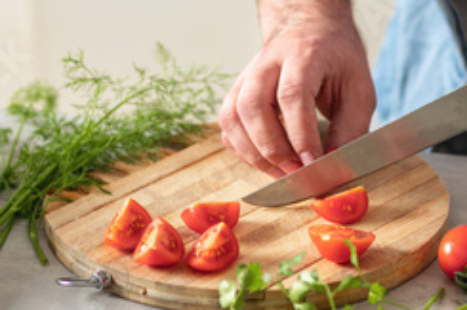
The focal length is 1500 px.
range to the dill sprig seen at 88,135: 1093 millimeters
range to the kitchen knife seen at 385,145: 1039 millimeters
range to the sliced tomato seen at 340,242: 960 millimeters
